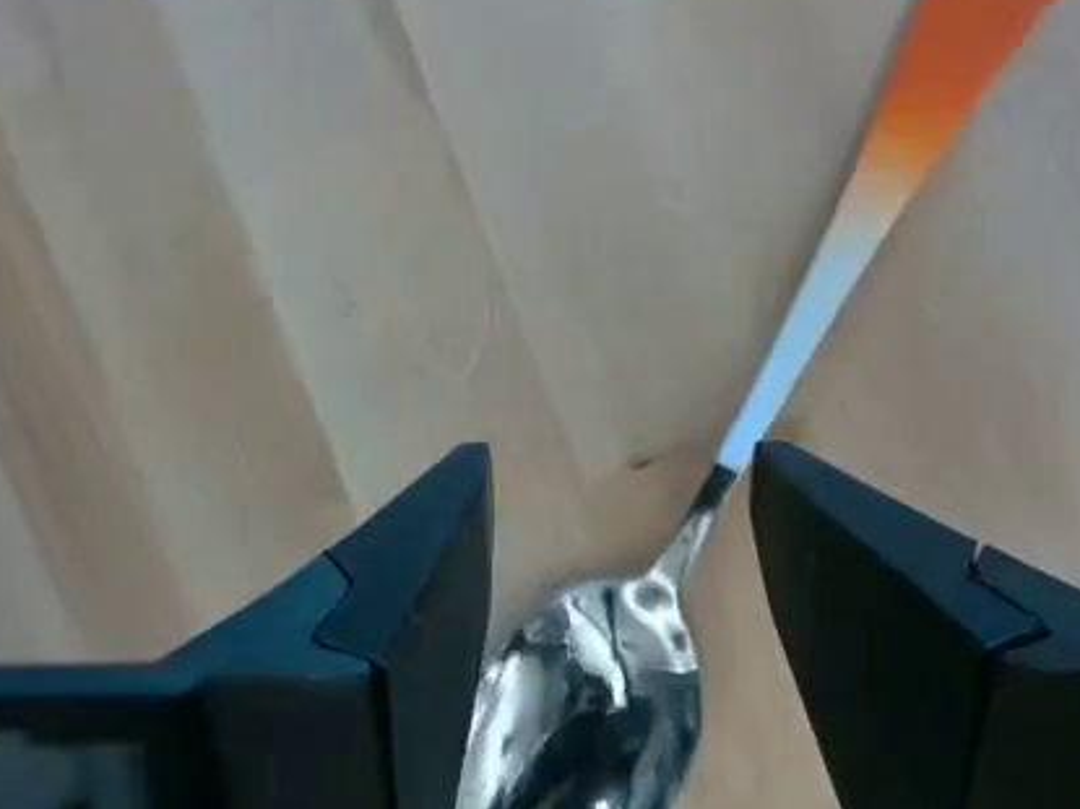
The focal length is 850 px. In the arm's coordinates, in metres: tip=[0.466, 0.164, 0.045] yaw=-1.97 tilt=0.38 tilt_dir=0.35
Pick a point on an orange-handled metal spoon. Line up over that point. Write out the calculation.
Orange-handled metal spoon: pixel (815, 323)
Spot straight below the gripper: (687, 427)
Offset right in the image ≈ 0.022 m
Offset up in the image ≈ 0.019 m
Image right, in the arm's axes = (cos(yaw), sin(yaw)) = (cos(-1.97), sin(-1.97)) = (-0.389, -0.921)
Image up, in the arm's axes = (-sin(yaw), cos(yaw)) = (0.921, -0.389)
Move = offset right · image right + offset up · image up = 0.022 · (-0.389, -0.921) + 0.019 · (0.921, -0.389) = (0.009, -0.028) m
Goal = tip + move = (0.466, 0.164) + (0.009, -0.028) = (0.475, 0.136) m
Length of the move = √(0.009² + (-0.028)²) = 0.029 m
Lined up to begin with (within 0.02 m)? 0.029 ≥ 0.02, so no
